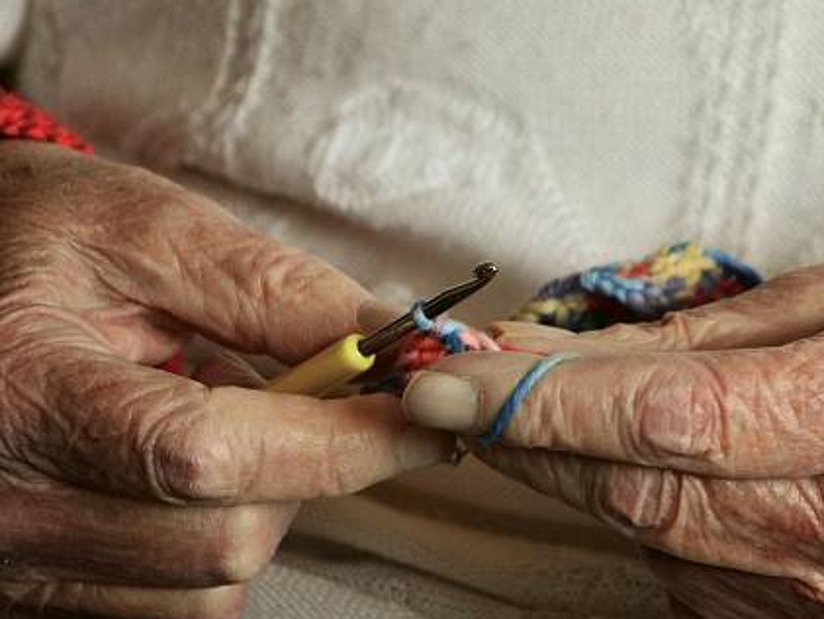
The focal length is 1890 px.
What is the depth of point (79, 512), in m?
0.289
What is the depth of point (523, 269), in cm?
34.3
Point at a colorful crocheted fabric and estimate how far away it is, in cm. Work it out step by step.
Location: (590, 300)
Opposite edges: (374, 386), (746, 265)
Size in pixels = √((746 − 374)² + (386 − 265)²) = 391 px
Physical size ≈ 6.5 cm
Distance = focal length × physical size / size in pixels = 1890 × 6.5 / 391 = 31.4 cm
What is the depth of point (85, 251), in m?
0.302
